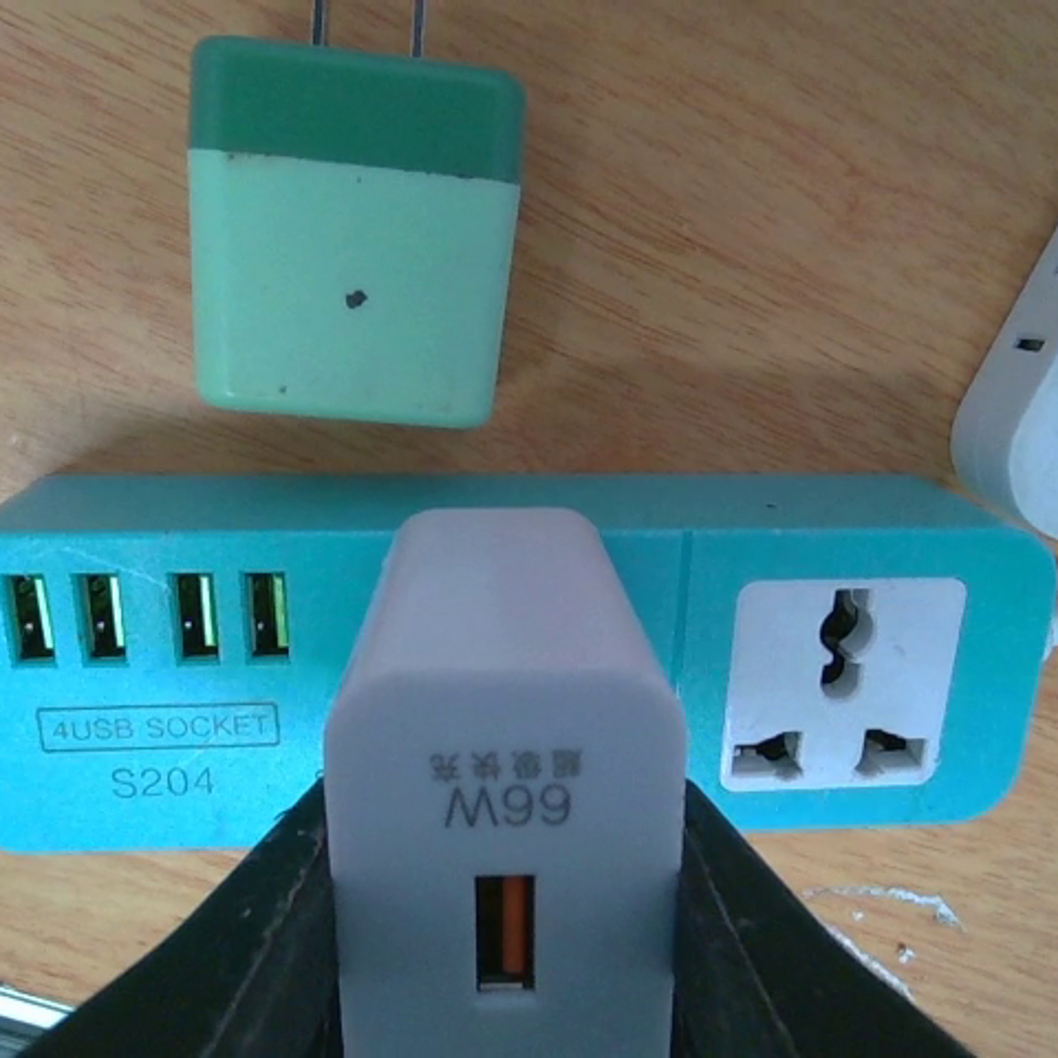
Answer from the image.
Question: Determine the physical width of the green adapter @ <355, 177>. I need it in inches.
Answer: ~1.6 inches

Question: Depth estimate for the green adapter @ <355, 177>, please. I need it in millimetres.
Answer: ~104 millimetres

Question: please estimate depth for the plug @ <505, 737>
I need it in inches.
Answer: ~2.6 inches

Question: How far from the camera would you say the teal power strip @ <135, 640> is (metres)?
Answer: ~0.115 metres

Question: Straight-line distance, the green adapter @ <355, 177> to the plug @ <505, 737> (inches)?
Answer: ~2.8 inches

